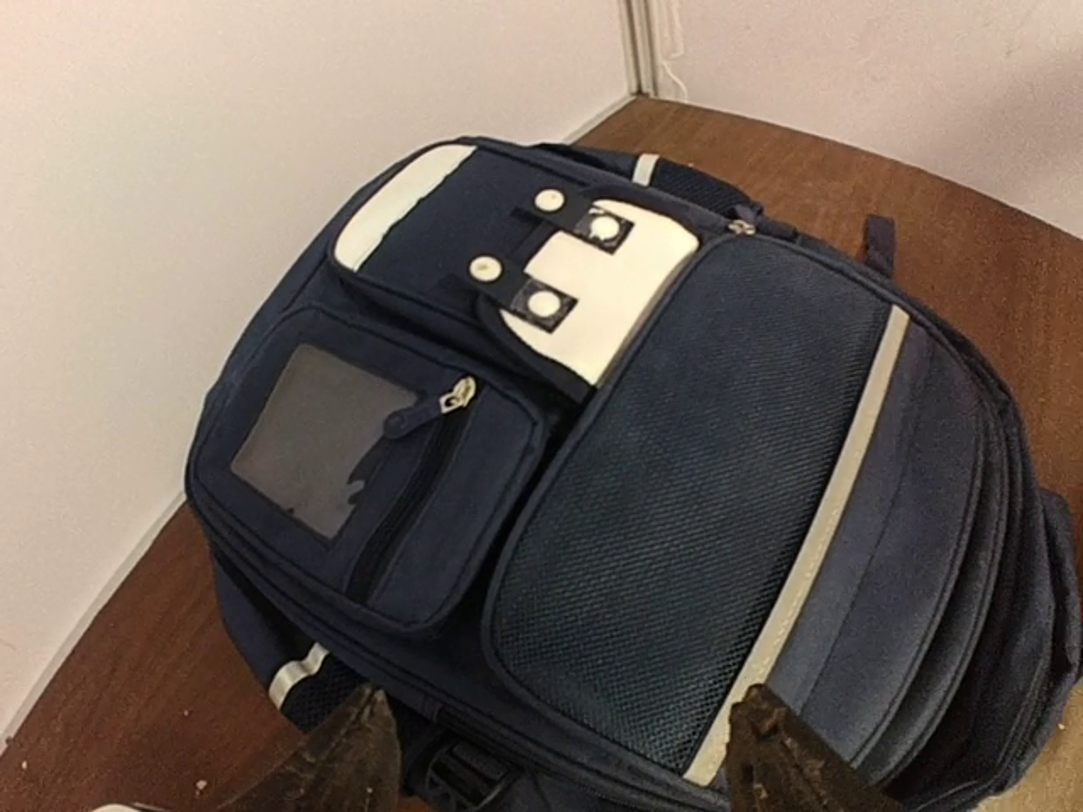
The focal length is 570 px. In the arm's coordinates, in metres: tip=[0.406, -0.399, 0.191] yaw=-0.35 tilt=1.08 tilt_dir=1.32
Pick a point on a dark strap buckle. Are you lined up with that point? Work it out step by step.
Dark strap buckle: at (467, 779)
Going straight down, the gripper lands at: (612, 751)
Gap right in the picture ≈ -0.062 m
Gap up in the picture ≈ -0.010 m
Picture right, in the arm's axes = (cos(yaw), sin(yaw)) = (cos(-0.35), sin(-0.35)) = (0.939, -0.343)
Picture up, in the arm's axes = (-sin(yaw), cos(yaw)) = (0.343, 0.939)
Move = gap right · picture right + gap up · picture up = -0.062 · (0.939, -0.343) + (-0.010) · (0.343, 0.939) = (-0.062, 0.012) m
New position = tip + move = (0.406, -0.399) + (-0.062, 0.012) = (0.344, -0.387) m
Distance to move = √((-0.062)² + 0.012²) = 0.063 m
Lined up (within 0.02 m)? 0.063 ≥ 0.02, so no
